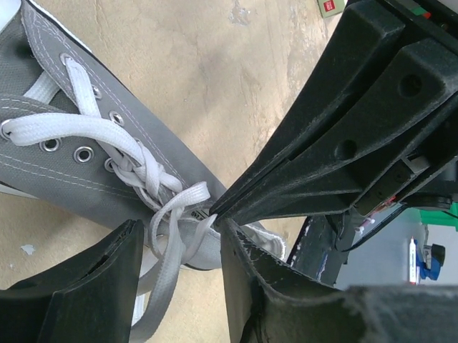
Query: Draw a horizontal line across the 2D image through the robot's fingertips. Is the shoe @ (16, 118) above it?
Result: Yes.
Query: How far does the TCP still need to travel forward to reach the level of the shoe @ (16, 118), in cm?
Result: About 1.8 cm, forward only.
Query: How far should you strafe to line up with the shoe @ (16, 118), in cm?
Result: Looks like 6.5 cm left.
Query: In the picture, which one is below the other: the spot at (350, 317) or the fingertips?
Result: In the picture, the spot at (350, 317) is below the fingertips.
